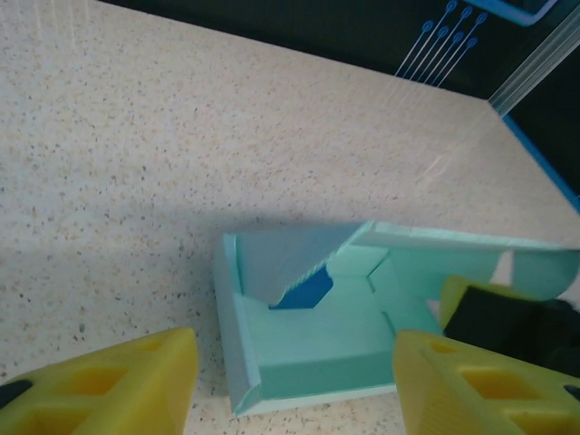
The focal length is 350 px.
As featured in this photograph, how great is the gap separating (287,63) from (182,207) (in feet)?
1.024

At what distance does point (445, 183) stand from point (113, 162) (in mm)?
405

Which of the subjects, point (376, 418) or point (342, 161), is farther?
point (342, 161)

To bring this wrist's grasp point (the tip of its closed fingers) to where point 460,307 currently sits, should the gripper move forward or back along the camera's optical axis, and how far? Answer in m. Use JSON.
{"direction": "forward", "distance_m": 0.121}

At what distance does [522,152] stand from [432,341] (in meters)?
0.707

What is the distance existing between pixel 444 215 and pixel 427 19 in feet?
1.177

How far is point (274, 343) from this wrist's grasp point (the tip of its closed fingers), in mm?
163

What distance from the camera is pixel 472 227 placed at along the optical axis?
0.441 m

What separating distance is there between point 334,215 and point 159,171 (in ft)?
0.567

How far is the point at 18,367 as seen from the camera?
0.637 ft

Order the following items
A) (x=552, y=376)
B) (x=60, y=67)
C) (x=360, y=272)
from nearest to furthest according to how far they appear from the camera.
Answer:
(x=552, y=376) < (x=360, y=272) < (x=60, y=67)

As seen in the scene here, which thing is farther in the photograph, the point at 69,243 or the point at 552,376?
the point at 69,243

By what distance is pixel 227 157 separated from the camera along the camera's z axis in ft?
1.152

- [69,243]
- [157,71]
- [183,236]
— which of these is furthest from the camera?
[157,71]

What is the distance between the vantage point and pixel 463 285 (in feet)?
0.720

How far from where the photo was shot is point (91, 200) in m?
0.269

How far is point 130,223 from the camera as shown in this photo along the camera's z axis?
27.0 cm

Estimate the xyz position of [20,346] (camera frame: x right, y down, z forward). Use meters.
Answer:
(-0.154, 0.074, 0.200)

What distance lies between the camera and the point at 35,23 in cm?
36.1

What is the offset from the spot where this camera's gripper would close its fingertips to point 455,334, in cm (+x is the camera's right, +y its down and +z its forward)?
(10.0, 3.8, 12.1)

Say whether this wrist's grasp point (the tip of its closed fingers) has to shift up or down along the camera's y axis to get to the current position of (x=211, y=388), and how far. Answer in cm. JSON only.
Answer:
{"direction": "down", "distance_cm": 7.5}

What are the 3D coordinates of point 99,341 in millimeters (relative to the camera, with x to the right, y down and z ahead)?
(-118, 77, 217)

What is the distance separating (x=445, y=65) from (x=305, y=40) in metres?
0.290

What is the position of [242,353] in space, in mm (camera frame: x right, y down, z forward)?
(-25, 72, 185)

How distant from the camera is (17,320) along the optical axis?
20.7cm

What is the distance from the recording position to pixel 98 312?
0.226m

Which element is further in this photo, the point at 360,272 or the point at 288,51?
the point at 288,51
